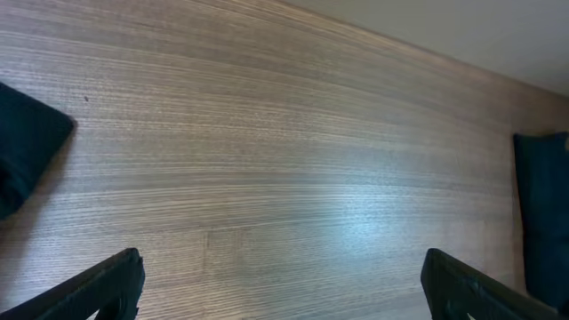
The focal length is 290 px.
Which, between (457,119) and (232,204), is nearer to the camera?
(232,204)

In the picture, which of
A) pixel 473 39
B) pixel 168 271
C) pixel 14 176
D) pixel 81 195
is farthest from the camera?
pixel 473 39

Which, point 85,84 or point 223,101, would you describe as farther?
point 223,101

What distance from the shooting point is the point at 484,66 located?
21.59 inches

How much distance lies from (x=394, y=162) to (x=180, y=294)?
12.84 inches

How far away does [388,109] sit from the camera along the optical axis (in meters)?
0.431

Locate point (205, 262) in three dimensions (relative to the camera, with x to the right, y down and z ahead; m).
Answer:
(-0.081, 0.104, 0.293)

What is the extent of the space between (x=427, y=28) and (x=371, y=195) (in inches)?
10.31

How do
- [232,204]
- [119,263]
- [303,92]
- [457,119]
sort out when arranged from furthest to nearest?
[457,119] > [303,92] > [232,204] > [119,263]

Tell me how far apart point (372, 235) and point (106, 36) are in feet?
1.264

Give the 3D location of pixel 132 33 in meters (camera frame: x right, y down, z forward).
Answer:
(-0.154, -0.129, 0.289)

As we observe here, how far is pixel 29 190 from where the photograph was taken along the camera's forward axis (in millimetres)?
218

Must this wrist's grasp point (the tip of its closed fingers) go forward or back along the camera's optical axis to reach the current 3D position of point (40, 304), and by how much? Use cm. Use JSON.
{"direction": "back", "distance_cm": 3.6}

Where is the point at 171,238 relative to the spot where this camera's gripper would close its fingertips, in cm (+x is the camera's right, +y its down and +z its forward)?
(-11.1, 4.3, 18.7)

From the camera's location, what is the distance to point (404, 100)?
44.8 cm

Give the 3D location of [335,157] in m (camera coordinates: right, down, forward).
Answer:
(0.066, -0.004, 0.379)

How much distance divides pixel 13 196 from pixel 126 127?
10.1 cm

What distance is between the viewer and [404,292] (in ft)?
1.326

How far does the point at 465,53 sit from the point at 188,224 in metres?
0.525

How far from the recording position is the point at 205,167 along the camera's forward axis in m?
0.305

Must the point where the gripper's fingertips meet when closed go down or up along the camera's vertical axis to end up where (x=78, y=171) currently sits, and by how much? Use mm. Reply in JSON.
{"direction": "up", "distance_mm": 24}

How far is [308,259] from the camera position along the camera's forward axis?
0.344 m

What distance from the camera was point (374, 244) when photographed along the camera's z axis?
0.391 metres

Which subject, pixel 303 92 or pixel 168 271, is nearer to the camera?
pixel 168 271

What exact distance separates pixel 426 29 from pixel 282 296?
42.3cm

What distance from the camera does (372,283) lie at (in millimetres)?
381

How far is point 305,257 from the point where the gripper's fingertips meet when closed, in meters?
0.262
